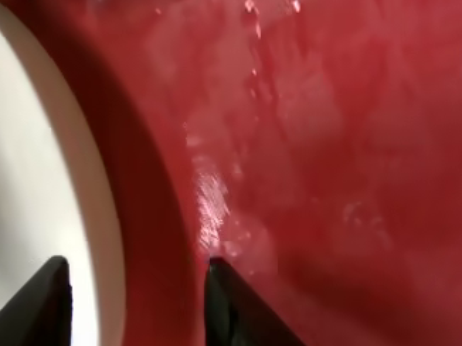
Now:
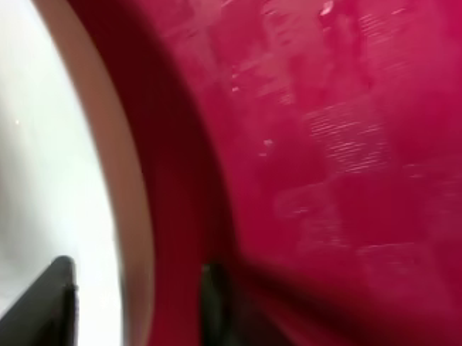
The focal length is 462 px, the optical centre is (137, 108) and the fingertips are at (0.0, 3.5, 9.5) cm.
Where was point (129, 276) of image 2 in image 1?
[103, 288]
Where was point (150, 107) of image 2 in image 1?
[120, 147]
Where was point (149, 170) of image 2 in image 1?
[121, 205]
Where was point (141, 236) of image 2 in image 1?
[113, 256]
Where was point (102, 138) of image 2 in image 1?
[77, 173]
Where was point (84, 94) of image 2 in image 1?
[61, 133]
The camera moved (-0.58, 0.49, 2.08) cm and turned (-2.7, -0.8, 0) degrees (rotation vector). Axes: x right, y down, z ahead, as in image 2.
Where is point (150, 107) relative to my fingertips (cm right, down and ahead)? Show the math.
In image 1: (120, 147)
Lens distortion: small
Without the rotation = (120, 147) rotated by (2.7, 0.8, 0) degrees = (126, 125)
Parallax in x = 126 − 150 = -24 px
Pixels from centre = 126 − 137 = -11 px
Depth = (focal length × move right − pixels from centre × move ahead) ÷ parallax = (462 × (-0.58) − (-11) × 2.08) ÷ (-24) = (-267.96 − (-22.88)) ÷ (-24) = -245.08 ÷ (-24) = 10.2 cm
Right of the camera = (x − centre x) × depth ÷ focal length = (150 − 137) × 10.2 ÷ 462 = 0.3 cm
Down from the camera = (y − centre y) × depth ÷ focal length = (107 − 108) × 10.2 ÷ 462 = 0.0 cm
From the fingertips = (right, down, depth) − fingertips = (0.3, 0.0, 10.2) − (0.0, 3.5, 9.5) = (0.3, -3.5, 0.7) cm
Is that point where the fingertips would close? no
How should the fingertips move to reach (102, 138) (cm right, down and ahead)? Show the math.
In image 1: (77, 173)
Lens distortion: small
Without the rotation = (77, 173) rotated by (2.7, 0.8, 0) degrees = (84, 151)
Parallax in x = 84 − 102 = -18 px
Pixels from centre = 84 − 137 = -53 px
Depth = (focal length × move right − pixels from centre × move ahead) ÷ parallax = (462 × (-0.58) − (-53) × 2.08) ÷ (-18) = (-267.96 − (-110.24)) ÷ (-18) = -157.72 ÷ (-18) = 8.8 cm
Right of the camera = (x − centre x) × depth ÷ focal length = (102 − 137) × 8.8 ÷ 462 = -0.7 cm
Down from the camera = (y − centre y) × depth ÷ focal length = (138 − 108) × 8.8 ÷ 462 = 0.6 cm
From the fingertips = (right, down, depth) − fingertips = (-0.7, 0.6, 8.8) − (0.0, 3.5, 9.5) = (-0.7, -2.9, -0.7) cm
Is that point where the fingertips would close? no
